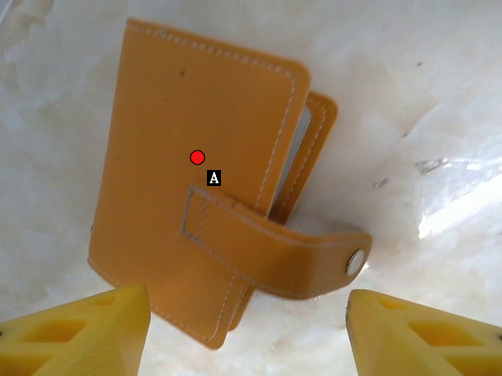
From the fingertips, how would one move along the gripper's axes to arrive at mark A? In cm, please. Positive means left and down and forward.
(+1.6, -3.9, +2.2)
